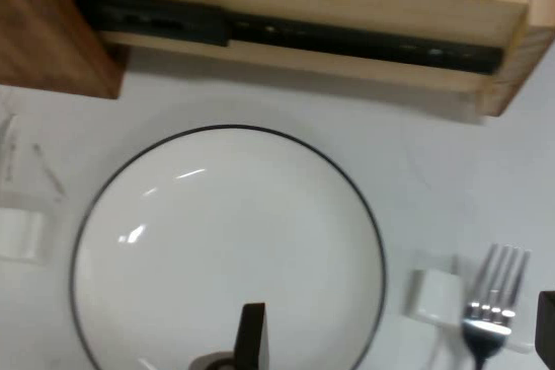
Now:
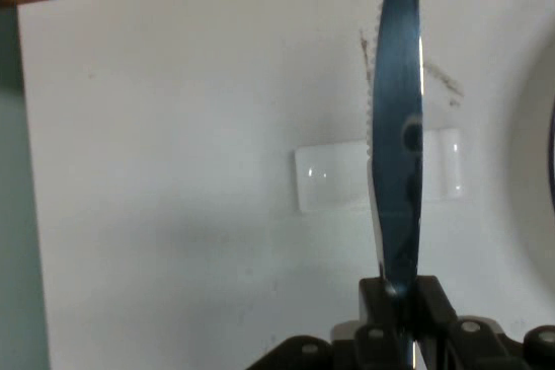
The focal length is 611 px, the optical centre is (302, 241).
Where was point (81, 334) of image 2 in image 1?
out of view
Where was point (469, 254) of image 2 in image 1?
[35, 305]
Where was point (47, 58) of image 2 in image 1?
out of view
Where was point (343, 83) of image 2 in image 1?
out of view
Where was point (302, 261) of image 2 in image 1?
out of view
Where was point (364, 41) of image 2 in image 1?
[13, 144]
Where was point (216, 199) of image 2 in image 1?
out of view
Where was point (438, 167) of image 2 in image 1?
[22, 235]
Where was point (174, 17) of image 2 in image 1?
out of view
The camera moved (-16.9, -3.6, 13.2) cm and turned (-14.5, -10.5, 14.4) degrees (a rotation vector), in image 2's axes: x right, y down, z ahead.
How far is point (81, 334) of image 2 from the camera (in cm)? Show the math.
Match in image 1: out of view, so can't triangulate
Depth ≈ 32.6 cm
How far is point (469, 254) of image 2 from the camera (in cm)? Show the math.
Match in image 1: (35, 305)
Lens distortion: small
Without the rotation = (35, 305) rotated by (14.5, 10.5, -14.4) degrees = (164, 199)
Disparity in x = 164 − 469 = -305 px
Pixels from centre = 164 − 302 = -138 px
Depth = (focal length × move right − pixels from centre × move ahead) ÷ disparity = (611 × (-16.9) − (-138) × 13.2) ÷ (-305) = (-10325.9 − (-1821.6)) ÷ (-305) = -8504.3 ÷ (-305) = 27.9 cm
